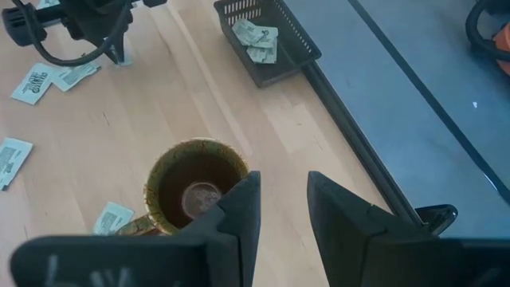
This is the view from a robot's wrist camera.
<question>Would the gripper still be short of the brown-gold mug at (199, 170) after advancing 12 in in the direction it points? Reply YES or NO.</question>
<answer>NO</answer>
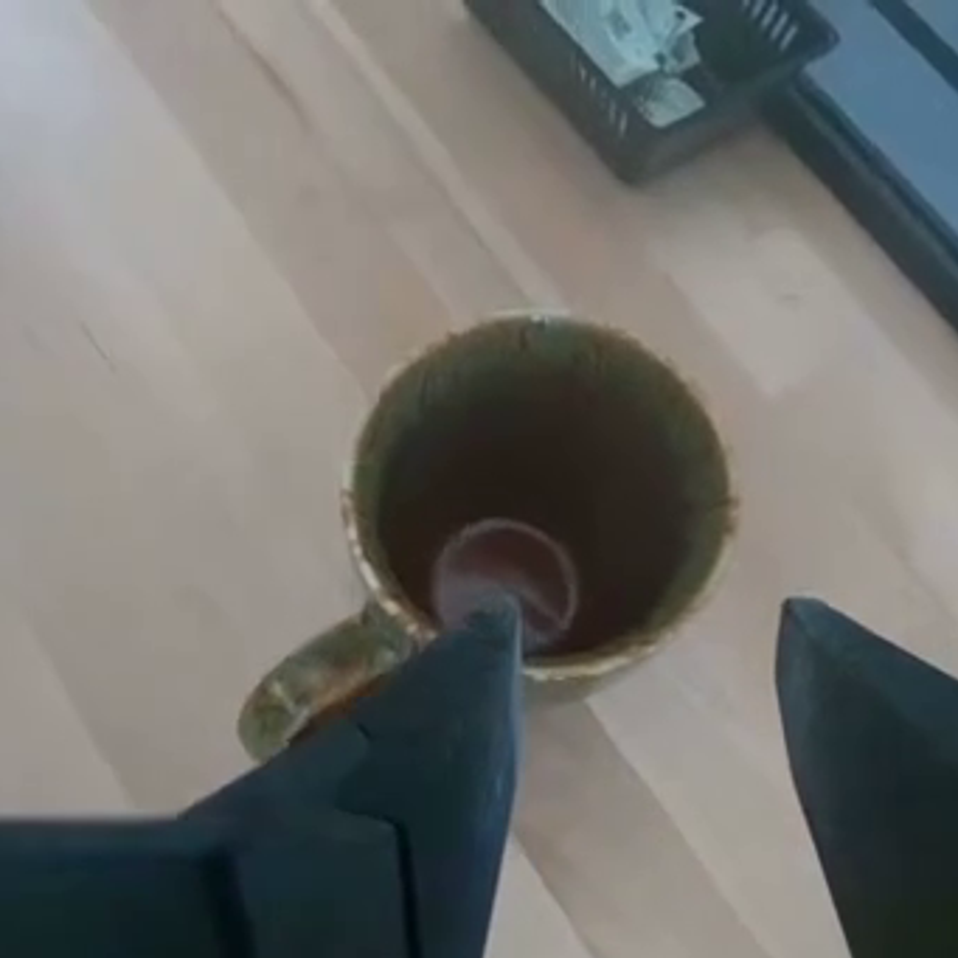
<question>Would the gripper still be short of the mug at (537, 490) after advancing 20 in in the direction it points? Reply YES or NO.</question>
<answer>NO</answer>
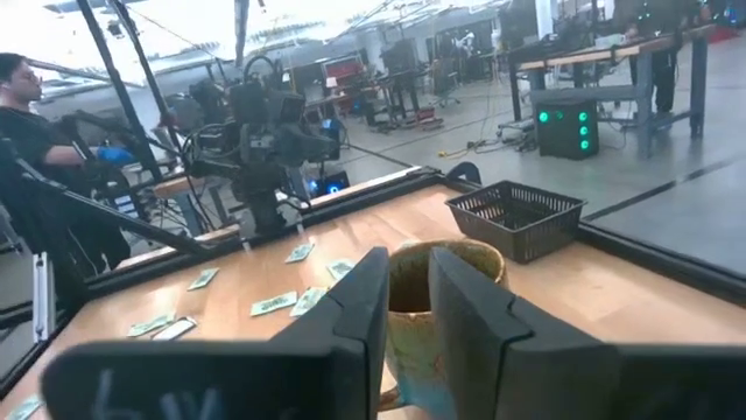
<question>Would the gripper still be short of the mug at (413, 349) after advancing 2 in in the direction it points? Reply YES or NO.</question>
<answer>YES</answer>
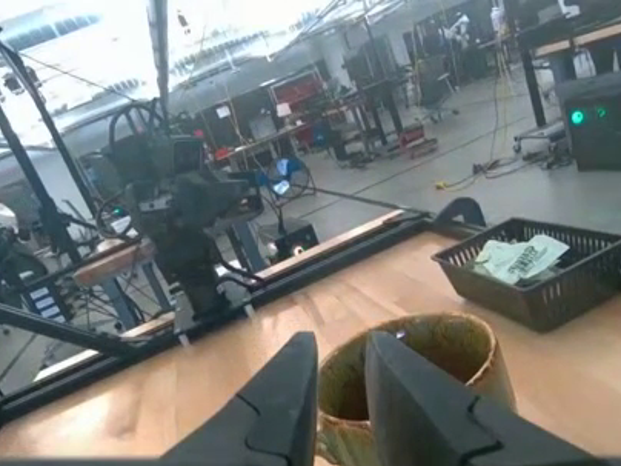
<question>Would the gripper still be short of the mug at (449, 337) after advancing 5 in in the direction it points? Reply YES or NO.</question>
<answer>YES</answer>
